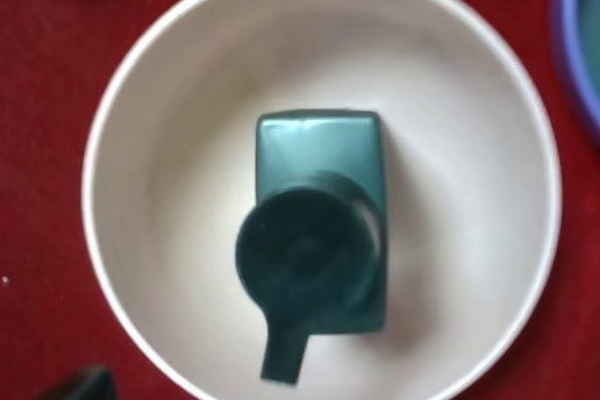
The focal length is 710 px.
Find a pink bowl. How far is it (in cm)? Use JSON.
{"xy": [502, 123], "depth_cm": 24.1}
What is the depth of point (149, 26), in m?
0.283
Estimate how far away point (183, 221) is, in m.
0.270
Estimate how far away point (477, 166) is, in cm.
26.5
